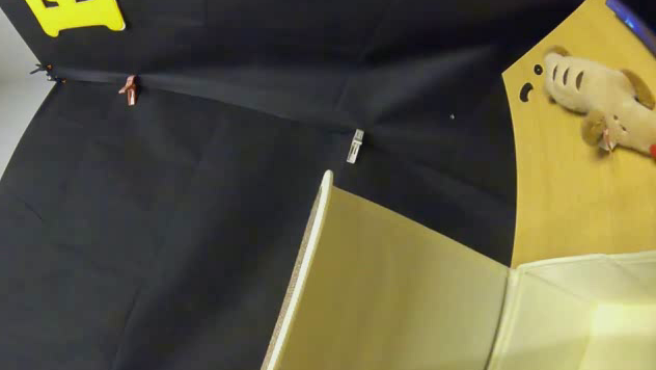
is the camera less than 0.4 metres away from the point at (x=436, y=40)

no

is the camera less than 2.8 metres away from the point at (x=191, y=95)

yes

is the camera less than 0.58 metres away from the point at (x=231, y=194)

no

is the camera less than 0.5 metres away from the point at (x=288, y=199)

no

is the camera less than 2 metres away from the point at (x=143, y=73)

yes

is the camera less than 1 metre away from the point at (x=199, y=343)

yes

